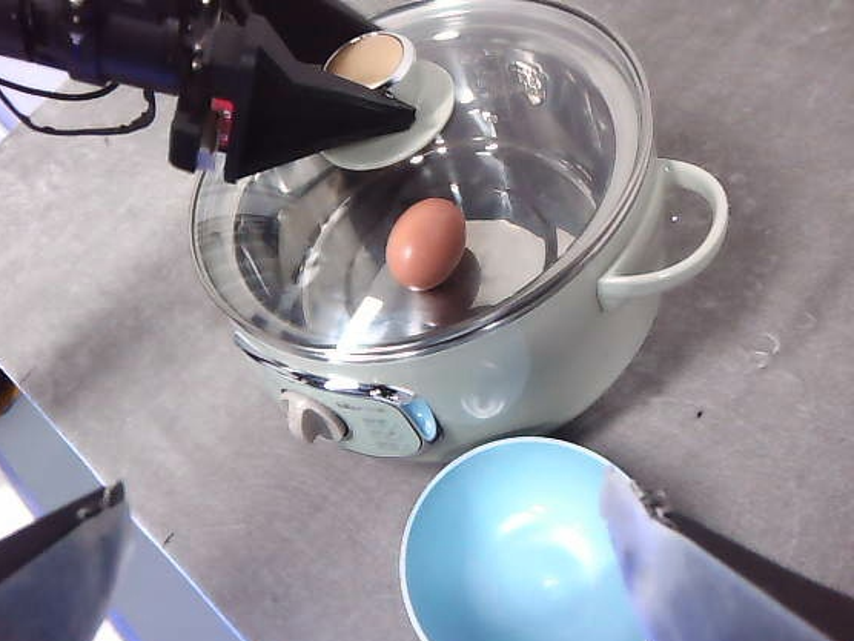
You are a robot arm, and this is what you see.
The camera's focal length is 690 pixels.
Scanning the image from right to left, is the knob passed before the lid?
no
Reading the camera's view from left to right, is the gripper reached before the lid?
yes
